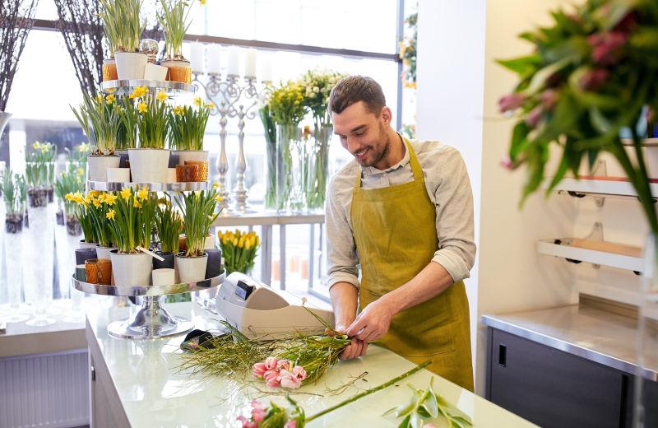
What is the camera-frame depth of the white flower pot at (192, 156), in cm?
241.4
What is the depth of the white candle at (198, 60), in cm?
358.6
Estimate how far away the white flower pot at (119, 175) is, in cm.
230.9
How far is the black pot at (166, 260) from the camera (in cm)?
232.4
